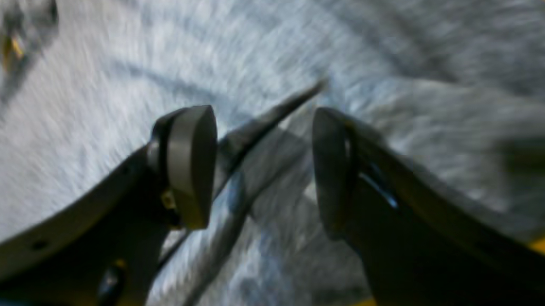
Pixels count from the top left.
[INFO] closest to lens, pixel (387, 132) or the fabric at (99, 48): Pixel (387, 132)
[INFO] estimated 3D distance, the fabric at (99, 48) to pixel (301, 126): 222 mm
[INFO] pixel (30, 183) distance from lens: 306 mm
[INFO] which farther pixel (301, 126) or pixel (443, 112): Pixel (301, 126)
